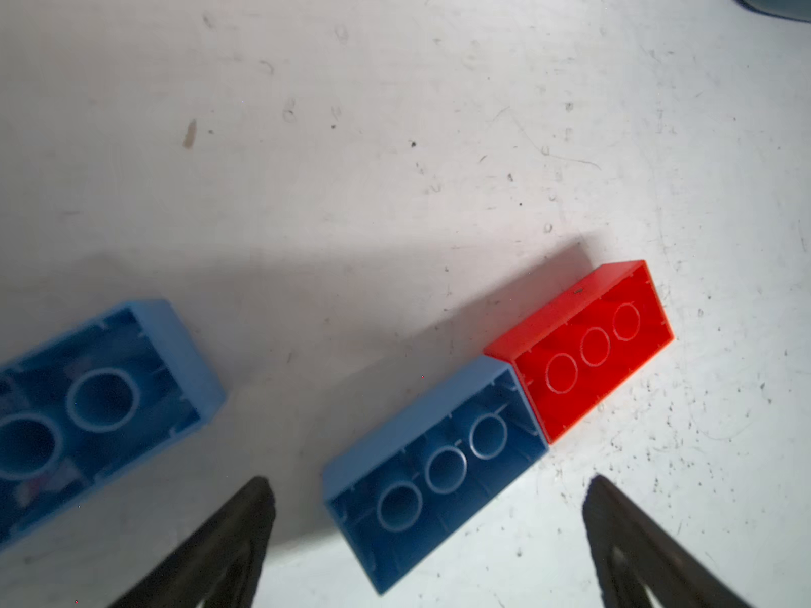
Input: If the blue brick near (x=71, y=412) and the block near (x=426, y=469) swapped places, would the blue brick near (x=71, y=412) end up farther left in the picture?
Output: no
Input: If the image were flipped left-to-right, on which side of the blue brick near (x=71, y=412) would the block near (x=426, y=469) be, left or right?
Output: left
